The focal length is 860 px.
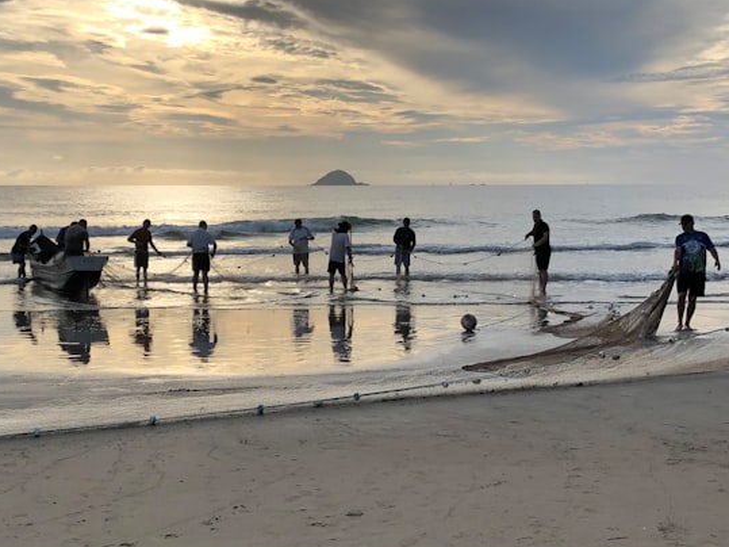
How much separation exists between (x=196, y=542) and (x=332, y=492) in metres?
1.23

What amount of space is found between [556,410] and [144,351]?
703 centimetres

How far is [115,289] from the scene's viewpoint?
891 inches

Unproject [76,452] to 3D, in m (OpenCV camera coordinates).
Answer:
(-2.37, 1.48, 6.92)

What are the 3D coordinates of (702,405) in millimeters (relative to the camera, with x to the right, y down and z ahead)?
(3365, 1325, 8649)

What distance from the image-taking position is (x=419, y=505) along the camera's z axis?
576 cm

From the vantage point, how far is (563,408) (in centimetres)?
852

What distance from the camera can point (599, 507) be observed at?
5707 millimetres

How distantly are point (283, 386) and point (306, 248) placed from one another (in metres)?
15.0

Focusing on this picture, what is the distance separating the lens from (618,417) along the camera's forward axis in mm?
8136

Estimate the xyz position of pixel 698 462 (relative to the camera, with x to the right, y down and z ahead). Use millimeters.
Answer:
(2595, 1476, 6743)

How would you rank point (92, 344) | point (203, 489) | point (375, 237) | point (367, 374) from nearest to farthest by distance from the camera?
point (203, 489) → point (367, 374) → point (92, 344) → point (375, 237)

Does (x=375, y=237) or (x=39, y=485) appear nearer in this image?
(x=39, y=485)

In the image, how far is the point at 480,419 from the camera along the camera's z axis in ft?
26.6

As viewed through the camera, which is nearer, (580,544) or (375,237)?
(580,544)

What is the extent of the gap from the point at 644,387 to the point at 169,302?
12.9 m

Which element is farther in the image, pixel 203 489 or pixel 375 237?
pixel 375 237

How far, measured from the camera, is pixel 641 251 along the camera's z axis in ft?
128

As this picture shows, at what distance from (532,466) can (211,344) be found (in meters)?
8.10

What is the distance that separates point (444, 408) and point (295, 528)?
342 cm

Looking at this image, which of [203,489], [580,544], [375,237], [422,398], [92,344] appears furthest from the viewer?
[375,237]

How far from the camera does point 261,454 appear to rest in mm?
6947

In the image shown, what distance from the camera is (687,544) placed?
16.6 ft
